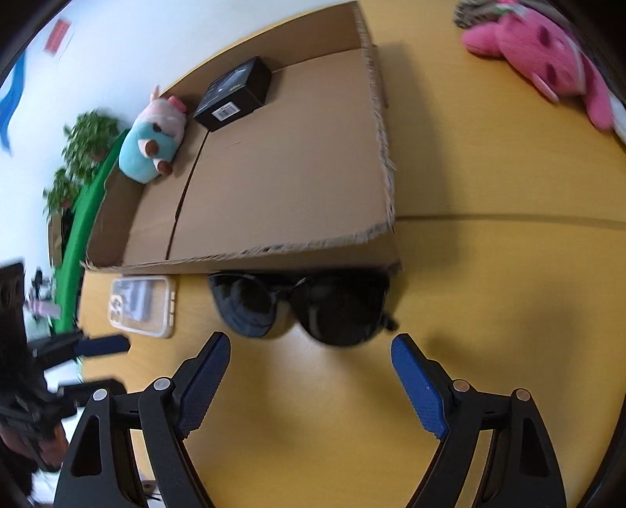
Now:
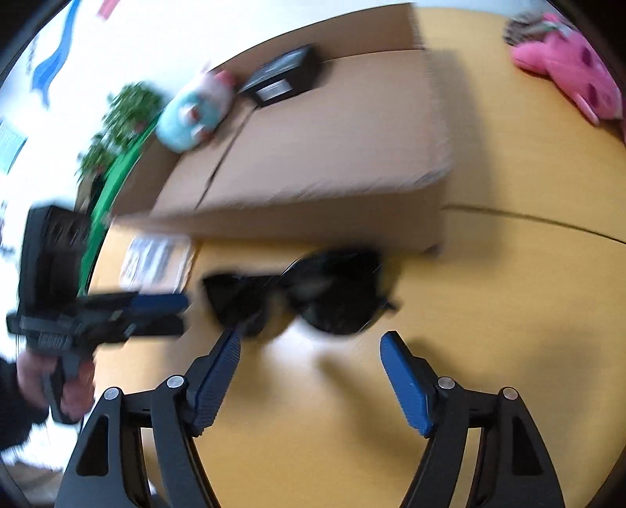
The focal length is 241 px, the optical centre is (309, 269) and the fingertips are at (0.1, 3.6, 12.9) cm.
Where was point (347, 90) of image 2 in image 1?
[297, 106]
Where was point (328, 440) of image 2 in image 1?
[340, 430]
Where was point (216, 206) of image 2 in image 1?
[186, 259]
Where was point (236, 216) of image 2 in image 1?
[209, 267]
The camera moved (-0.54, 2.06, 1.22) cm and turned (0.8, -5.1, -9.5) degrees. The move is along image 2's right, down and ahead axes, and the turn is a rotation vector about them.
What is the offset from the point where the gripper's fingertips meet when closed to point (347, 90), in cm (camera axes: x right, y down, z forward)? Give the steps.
In image 1: (297, 106)
Lens distortion: too large to triangulate
Depth by eye ~ 21.3 cm
Right of the camera ~ 4.3 cm
Down from the camera ~ -20.3 cm
From the fingertips = (right, down, depth) - fingertips = (4.3, -20.3, 21.3) - (0.1, 3.6, 12.9) = (4.2, -23.9, 8.4) cm
Would closing now pinch that exact spot? no
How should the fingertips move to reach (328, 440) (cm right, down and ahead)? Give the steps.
In image 1: (340, 430)
Lens distortion: too large to triangulate
Depth by eye ~ 11.9 cm
Right of the camera ~ 1.2 cm
Down from the camera ~ 10.4 cm
From the fingertips = (right, down, depth) - fingertips = (1.2, 10.4, 11.9) - (0.1, 3.6, 12.9) = (1.1, 6.8, -1.0) cm
Would closing now pinch that exact spot? no
